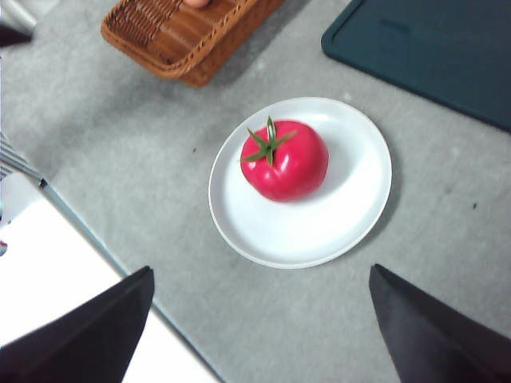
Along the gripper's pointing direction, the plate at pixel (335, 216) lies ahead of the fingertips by 20.8 centimeters.
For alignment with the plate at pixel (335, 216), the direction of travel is right.
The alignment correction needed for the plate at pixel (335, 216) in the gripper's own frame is 7.0 centimeters to the right and 7.6 centimeters down.
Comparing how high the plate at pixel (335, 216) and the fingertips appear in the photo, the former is higher.
